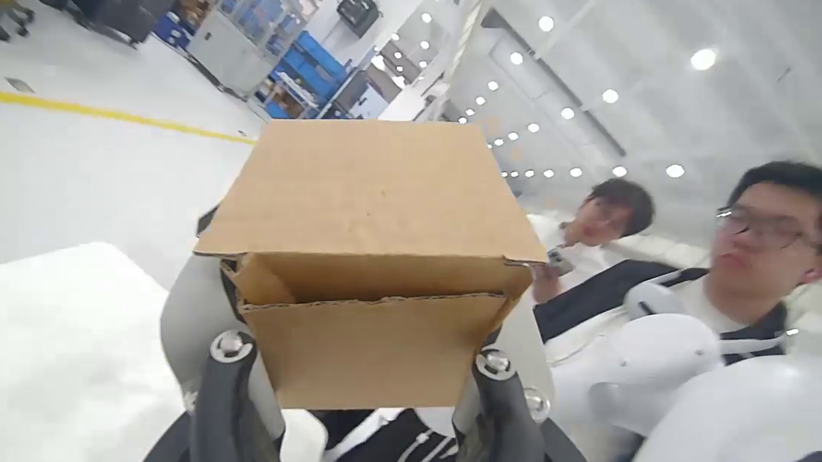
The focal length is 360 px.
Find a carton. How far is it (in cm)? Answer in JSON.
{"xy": [364, 240], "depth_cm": 8.7}
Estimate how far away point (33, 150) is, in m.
1.66
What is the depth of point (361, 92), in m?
6.79
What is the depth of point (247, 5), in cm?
512.3
